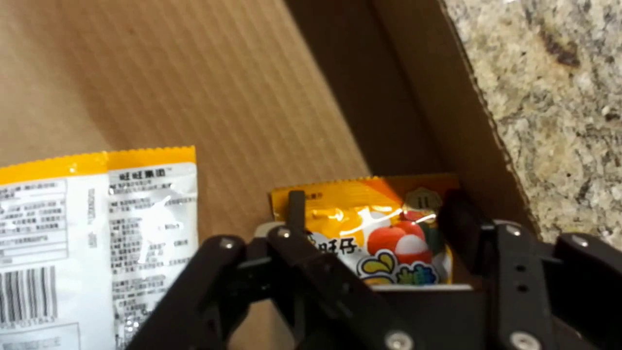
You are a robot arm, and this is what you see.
Comparing the spot at pixel 71,14 and the spot at pixel 604,171, the more distant object is the spot at pixel 604,171.
Of the spot at pixel 538,254 and the spot at pixel 481,311, nearest the camera position is the spot at pixel 481,311.
The estimated depth of the spot at pixel 454,263 from the camera is 17.2 cm.
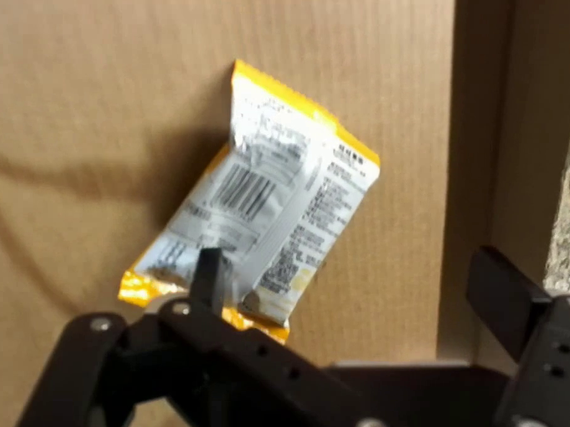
Comparing the spot at pixel 98,101 and the spot at pixel 353,29, the more distant object is the spot at pixel 353,29.
Of the spot at pixel 385,188 and the spot at pixel 25,209, nearest the camera position is the spot at pixel 25,209.
The estimated depth of the spot at pixel 111,340 from the camera is 10.0 cm.
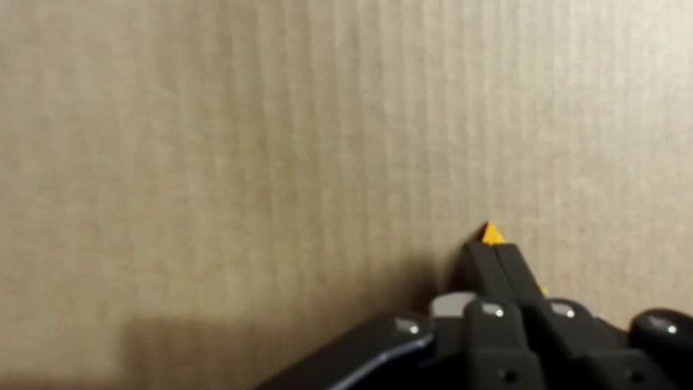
Comparing the spot at pixel 393,222 and the spot at pixel 632,2, the more distant object is the spot at pixel 632,2.
Of the spot at pixel 2,372 and the spot at pixel 539,181, nearest the camera position is the spot at pixel 2,372.
The estimated depth of the spot at pixel 512,111 from the camera is 17.8 cm.
